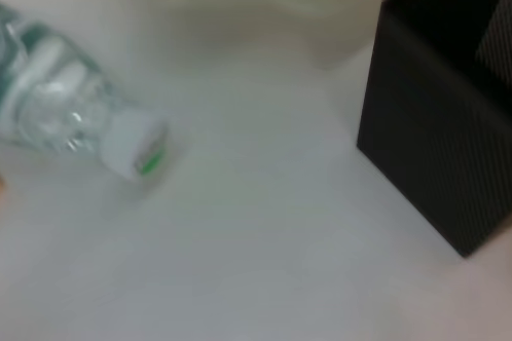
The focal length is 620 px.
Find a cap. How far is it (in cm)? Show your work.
Pixel: (132, 149)
Opposite edges: (118, 173), (151, 113)
Apparent size = √((151 - 118)² + (173 - 113)²) = 68 px
Physical size ≈ 3.0 cm
Depth = focal length × physical size / apparent size = 620 × 3.0 / 68 = 27.4 cm
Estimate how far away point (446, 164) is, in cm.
22.4
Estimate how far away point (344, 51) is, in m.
0.312
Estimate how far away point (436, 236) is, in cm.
27.1
